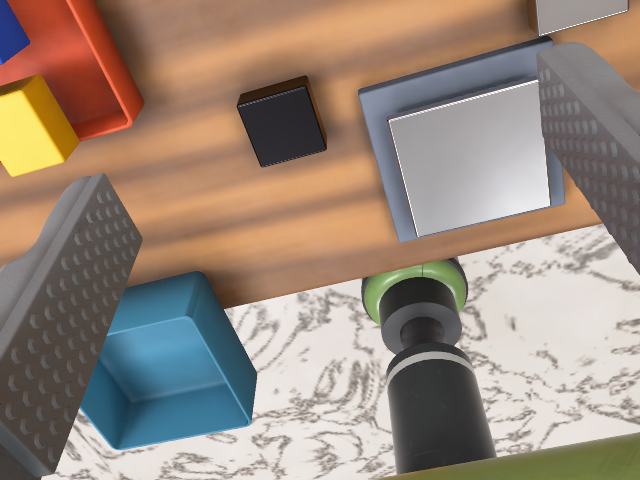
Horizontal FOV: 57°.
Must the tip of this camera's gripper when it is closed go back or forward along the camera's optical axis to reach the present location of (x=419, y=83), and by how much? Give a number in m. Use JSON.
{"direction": "forward", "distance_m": 0.252}

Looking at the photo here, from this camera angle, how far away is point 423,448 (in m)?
0.619

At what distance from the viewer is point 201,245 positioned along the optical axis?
490 mm

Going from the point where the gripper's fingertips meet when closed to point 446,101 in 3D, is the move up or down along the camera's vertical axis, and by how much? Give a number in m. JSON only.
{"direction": "up", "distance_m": 0.070}

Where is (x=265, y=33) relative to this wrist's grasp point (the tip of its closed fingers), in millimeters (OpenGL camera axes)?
(-36, 115, -245)

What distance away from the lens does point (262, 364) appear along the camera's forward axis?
180.9 cm

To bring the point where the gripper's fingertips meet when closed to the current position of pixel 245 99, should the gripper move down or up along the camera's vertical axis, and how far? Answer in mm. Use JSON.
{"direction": "up", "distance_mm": 74}

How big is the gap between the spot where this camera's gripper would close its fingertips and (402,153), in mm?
270

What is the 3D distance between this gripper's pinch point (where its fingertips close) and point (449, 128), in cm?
27.0

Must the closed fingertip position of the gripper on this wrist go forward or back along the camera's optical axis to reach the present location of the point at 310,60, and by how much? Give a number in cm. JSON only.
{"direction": "forward", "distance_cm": 25.5}

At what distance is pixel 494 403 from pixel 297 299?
0.761 metres

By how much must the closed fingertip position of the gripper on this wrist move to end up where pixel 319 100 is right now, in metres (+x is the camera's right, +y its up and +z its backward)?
(0.000, 0.077, -0.272)

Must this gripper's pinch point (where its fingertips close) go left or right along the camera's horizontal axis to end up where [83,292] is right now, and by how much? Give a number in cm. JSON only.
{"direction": "left", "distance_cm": 5.0}

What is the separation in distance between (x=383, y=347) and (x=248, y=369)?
1.253 metres

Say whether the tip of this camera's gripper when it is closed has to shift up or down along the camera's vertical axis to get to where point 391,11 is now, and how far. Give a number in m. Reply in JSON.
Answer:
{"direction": "up", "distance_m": 0.127}

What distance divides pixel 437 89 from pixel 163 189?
0.219m

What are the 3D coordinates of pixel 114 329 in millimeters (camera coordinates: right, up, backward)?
(-163, -71, -468)

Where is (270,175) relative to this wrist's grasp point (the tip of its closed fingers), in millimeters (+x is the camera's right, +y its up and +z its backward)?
(-38, 28, -307)

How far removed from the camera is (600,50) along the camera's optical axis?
39.4 centimetres

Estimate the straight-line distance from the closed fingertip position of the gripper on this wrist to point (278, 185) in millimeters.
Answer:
314
